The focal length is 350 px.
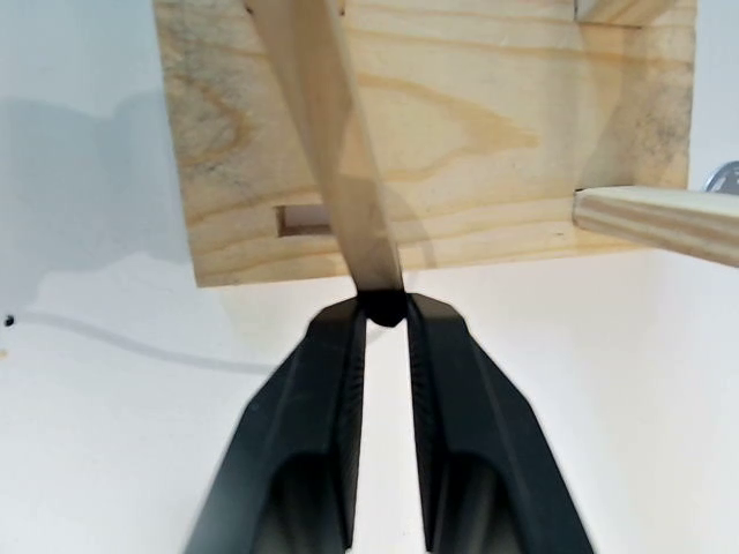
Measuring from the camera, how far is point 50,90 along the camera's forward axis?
5.47 inches

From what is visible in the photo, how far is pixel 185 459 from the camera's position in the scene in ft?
0.575

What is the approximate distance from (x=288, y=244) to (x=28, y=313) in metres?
0.119

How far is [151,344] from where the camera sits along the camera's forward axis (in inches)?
6.44

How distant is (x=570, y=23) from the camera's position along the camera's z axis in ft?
0.491

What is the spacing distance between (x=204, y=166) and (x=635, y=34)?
0.196 meters

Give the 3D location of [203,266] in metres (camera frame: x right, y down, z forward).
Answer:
(-0.069, -0.011, 0.141)

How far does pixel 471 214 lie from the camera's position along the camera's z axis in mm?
157

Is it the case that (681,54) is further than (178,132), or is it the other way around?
(681,54)

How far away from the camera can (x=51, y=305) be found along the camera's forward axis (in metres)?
0.153

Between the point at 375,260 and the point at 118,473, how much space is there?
17.6 cm

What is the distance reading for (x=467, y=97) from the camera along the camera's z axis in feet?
0.483

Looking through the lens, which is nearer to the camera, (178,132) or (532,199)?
(178,132)

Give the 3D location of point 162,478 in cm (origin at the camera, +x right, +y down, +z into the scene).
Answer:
(-10.6, 9.2, 17.5)

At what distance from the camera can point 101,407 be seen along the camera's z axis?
16.4 cm

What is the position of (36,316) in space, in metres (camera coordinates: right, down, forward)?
(-0.148, 0.010, 0.153)

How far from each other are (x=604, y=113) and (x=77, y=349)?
26.2 centimetres

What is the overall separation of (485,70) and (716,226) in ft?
0.334

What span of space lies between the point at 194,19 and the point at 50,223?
0.103 meters

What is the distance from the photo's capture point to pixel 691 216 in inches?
4.58

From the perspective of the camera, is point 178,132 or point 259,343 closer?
point 178,132
